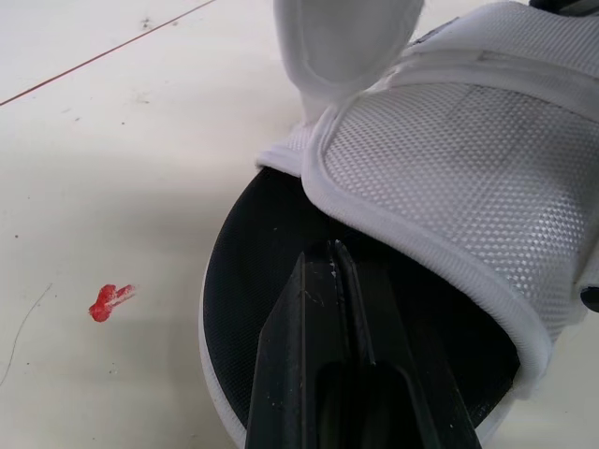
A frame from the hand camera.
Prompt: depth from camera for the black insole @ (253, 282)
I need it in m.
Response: 0.095

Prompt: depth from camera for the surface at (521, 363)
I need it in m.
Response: 0.081

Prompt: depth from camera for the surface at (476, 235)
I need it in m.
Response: 0.073

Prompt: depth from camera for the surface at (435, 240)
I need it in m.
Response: 0.073

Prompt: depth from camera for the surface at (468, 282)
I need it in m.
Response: 0.071

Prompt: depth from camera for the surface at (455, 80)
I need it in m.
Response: 0.095

